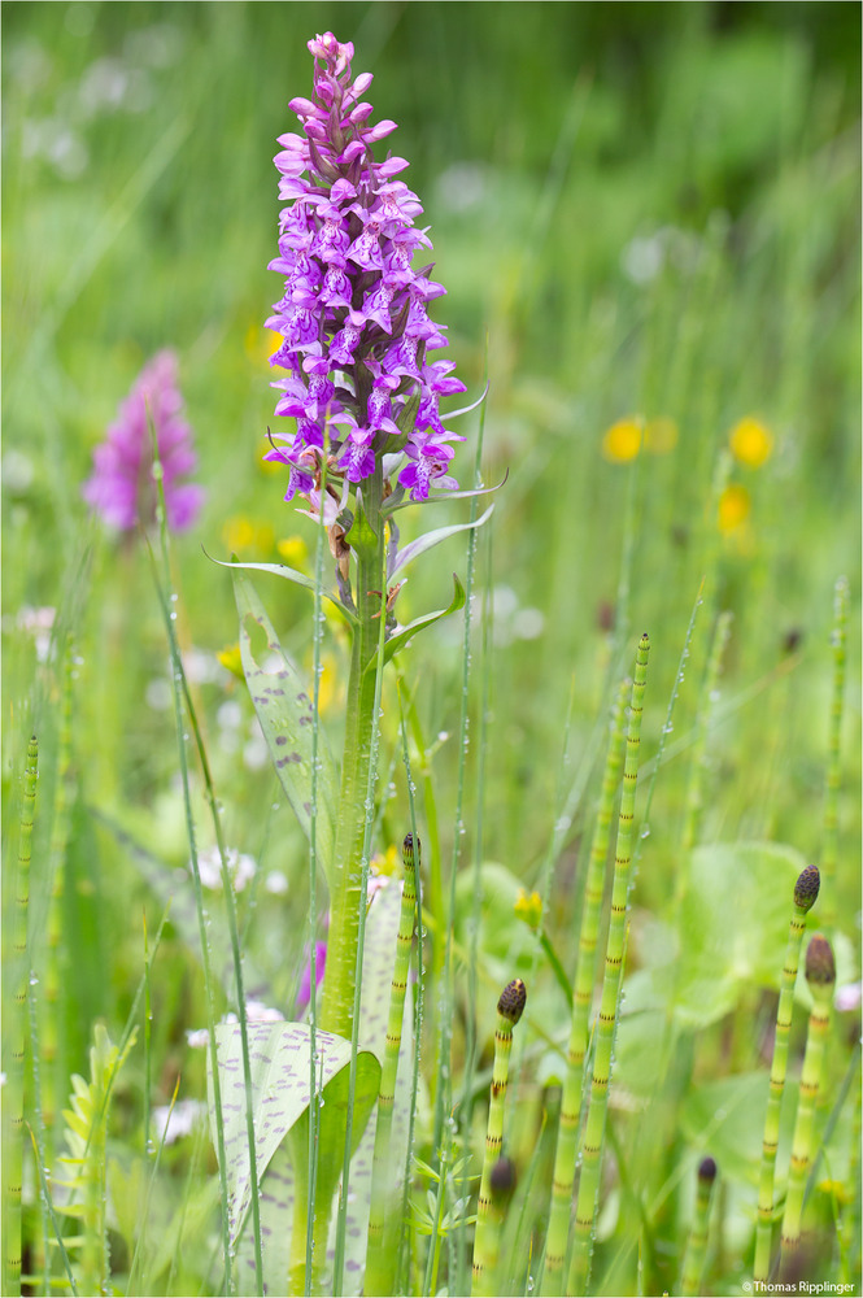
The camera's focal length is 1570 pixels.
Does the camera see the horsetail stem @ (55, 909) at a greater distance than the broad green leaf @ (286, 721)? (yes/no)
Yes.
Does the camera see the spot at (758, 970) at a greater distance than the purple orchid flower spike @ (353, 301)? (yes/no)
Yes.
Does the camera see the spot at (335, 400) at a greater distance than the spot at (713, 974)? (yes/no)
No.
